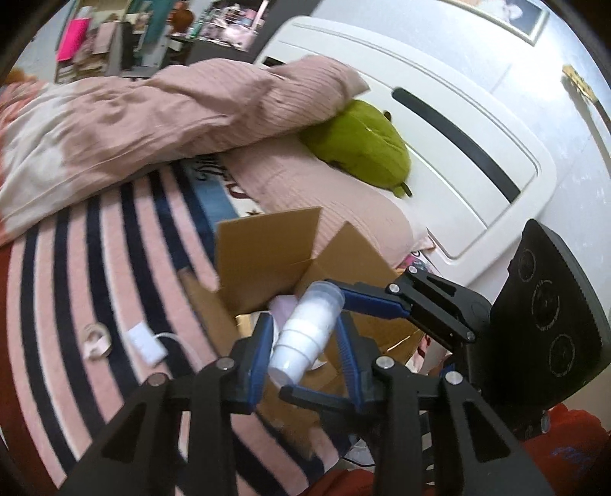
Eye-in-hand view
Question: Estimate the distance from the camera to point <166, 264>. Use inches. A rough figure will do.
Answer: About 12 inches.

Question: What's the camera depth reading for point <256, 276>? Use inches. A rough figure will do.
Answer: About 10 inches.

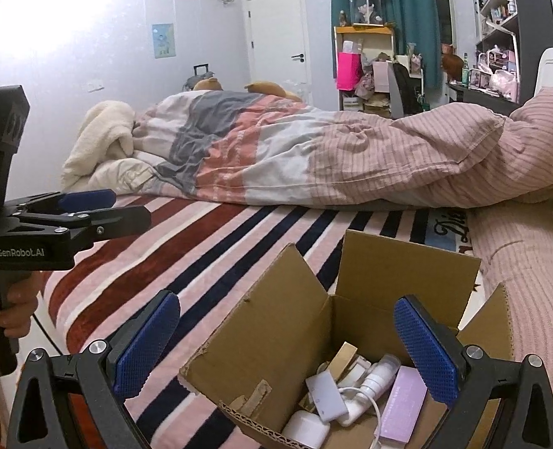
Question: Estimate the distance from the camera to point <329, 67>. Use inches. A rough figure will do.
Answer: About 100 inches.

Question: What's the camera depth reading for point <257, 310>? Use inches. A rough figure will do.
Answer: About 7 inches.

